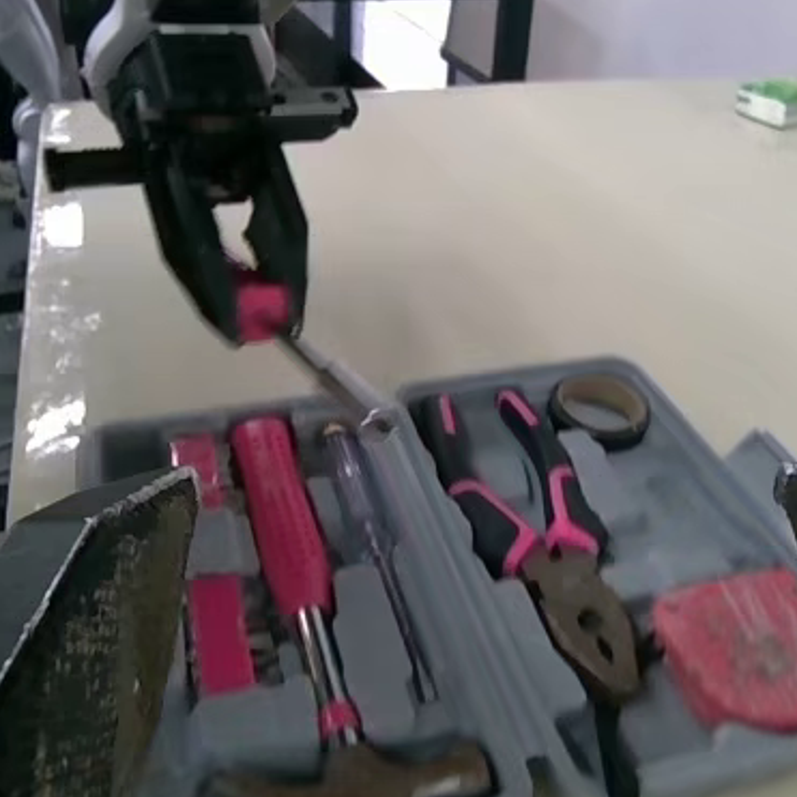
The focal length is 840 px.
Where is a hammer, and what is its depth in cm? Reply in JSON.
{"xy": [368, 795], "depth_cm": 22.6}
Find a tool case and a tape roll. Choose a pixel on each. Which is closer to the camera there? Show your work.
Tool case: pixel (692, 516), depth: about 31.6 cm
Tape roll: pixel (602, 404), depth: about 36.9 cm
Comparison: 31.6 < 36.9
Closer to the camera: tool case
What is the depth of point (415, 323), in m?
0.433
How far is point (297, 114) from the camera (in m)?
0.283
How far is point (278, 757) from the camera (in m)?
0.238
